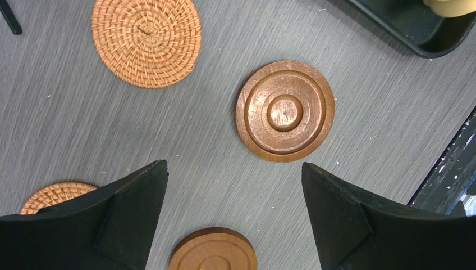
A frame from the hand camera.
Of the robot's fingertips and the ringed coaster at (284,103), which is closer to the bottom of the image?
The robot's fingertips are nearer the bottom of the image than the ringed coaster at (284,103).
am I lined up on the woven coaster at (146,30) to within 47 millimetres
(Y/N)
N.
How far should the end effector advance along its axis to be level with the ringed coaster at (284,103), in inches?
The ringed coaster at (284,103) is 4.3 inches ahead.
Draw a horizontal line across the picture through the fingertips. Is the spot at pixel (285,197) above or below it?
In the picture, the spot at pixel (285,197) is below the fingertips.
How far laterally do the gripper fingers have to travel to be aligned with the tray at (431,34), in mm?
For the tray at (431,34): 220 millimetres right.
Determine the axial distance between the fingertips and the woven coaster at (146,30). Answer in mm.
Around 134 millimetres to go.
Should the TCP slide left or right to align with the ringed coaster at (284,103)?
My answer: right.
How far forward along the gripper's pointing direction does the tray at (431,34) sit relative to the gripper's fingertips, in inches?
7.0 inches.
